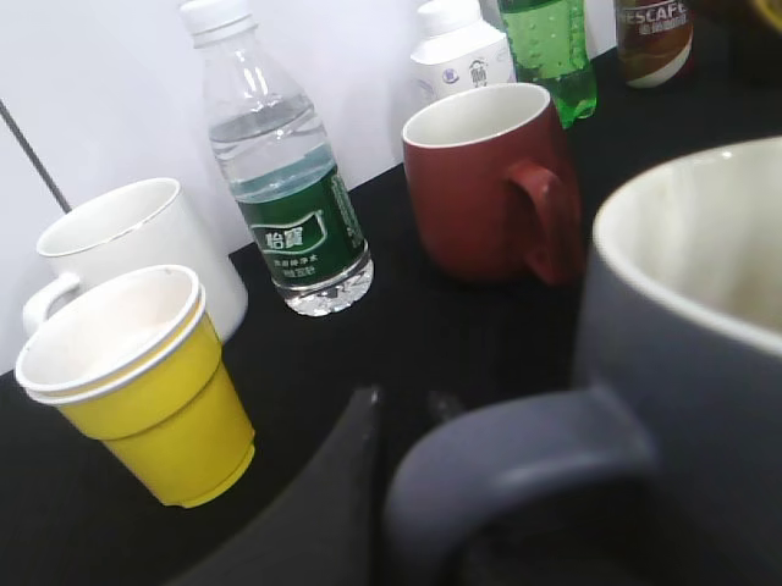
### Judging by the image, how wide do you think the red mug at column 495, row 184 is (cm)?
8.1 centimeters.

### I want to know how far the green bottle is from the camera. Answer in cm.
43.8 centimeters.

### What's the distance from my viewpoint to the white mug at column 135, row 244 (cm)?
30.1 centimeters.

